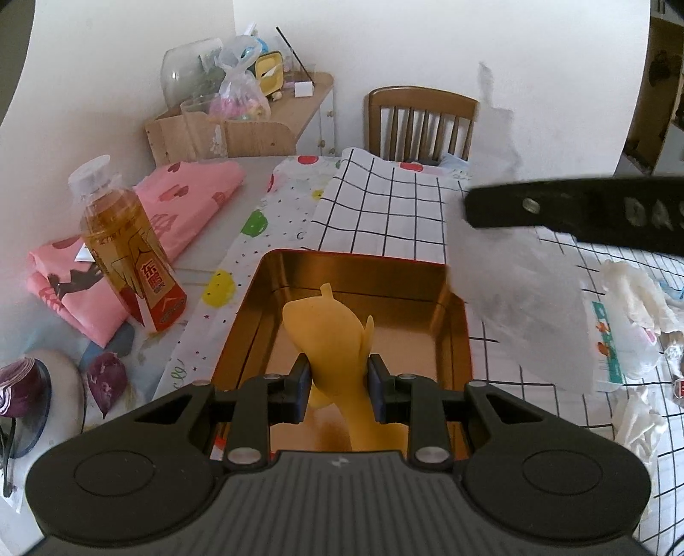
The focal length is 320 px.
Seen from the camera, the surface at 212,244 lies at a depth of 408 millimeters.
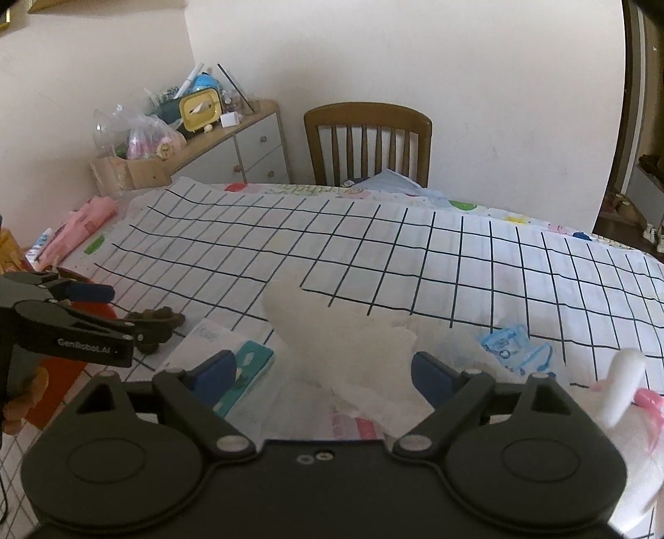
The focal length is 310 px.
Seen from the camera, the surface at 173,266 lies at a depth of 383 millimeters.
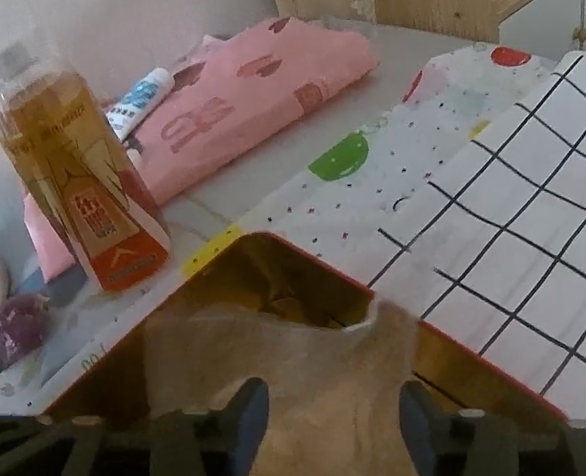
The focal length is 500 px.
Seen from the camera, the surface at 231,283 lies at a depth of 259 millimeters.
